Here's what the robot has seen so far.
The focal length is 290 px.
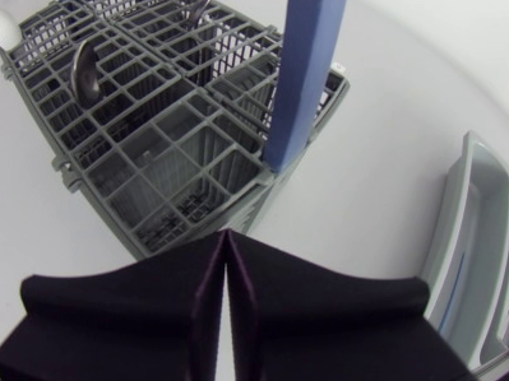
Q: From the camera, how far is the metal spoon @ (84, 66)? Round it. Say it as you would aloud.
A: Four inches
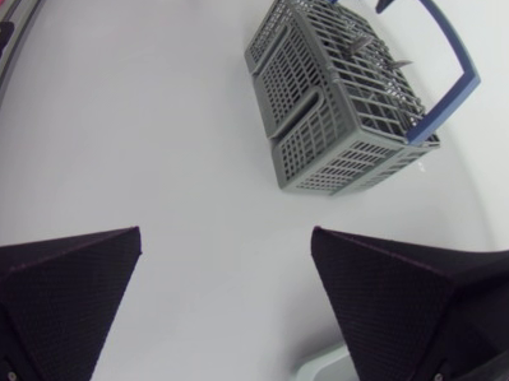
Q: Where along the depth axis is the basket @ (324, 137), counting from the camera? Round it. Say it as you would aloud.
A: Nine inches
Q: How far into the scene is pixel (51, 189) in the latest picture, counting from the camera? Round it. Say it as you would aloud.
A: Eight inches
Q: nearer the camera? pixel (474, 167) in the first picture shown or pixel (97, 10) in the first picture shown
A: Pixel (97, 10) in the first picture shown
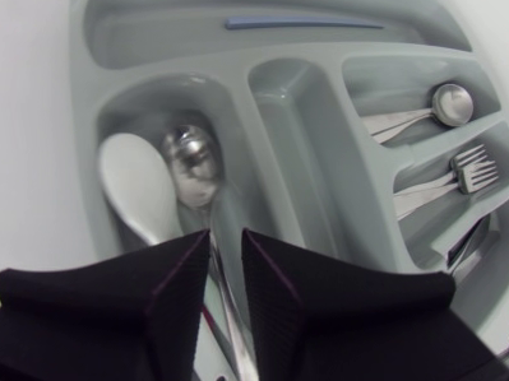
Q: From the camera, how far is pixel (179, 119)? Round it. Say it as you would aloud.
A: Five inches
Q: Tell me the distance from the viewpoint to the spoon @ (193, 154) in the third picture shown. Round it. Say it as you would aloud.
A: Five inches
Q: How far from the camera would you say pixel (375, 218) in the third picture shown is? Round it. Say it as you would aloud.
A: Five inches
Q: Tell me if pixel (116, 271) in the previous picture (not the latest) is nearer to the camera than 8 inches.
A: Yep
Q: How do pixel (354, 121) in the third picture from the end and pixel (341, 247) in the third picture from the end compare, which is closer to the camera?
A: Pixel (341, 247) in the third picture from the end
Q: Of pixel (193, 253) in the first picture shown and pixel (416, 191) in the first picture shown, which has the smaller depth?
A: Pixel (193, 253) in the first picture shown
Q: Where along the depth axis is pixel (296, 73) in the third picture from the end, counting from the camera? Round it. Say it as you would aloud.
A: Three inches
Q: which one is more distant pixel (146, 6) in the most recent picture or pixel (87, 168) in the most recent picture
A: Pixel (146, 6) in the most recent picture
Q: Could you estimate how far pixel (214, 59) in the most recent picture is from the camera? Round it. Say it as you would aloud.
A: Five inches
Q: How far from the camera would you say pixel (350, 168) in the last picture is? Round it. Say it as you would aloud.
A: Five inches
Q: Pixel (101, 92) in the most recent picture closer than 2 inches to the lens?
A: Nope
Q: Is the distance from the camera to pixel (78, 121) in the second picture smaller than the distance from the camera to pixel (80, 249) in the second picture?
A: Nope
